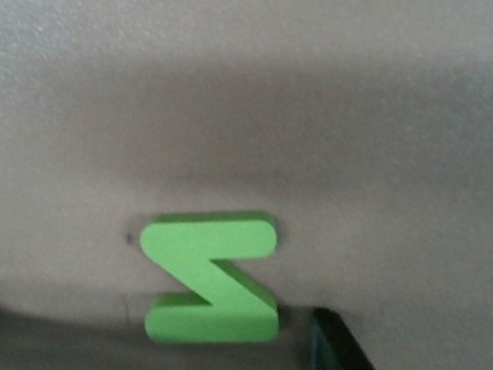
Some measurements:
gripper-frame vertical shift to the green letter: Up 1.8 centimetres
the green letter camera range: 13.7 centimetres
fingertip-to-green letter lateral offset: Right 2.3 centimetres
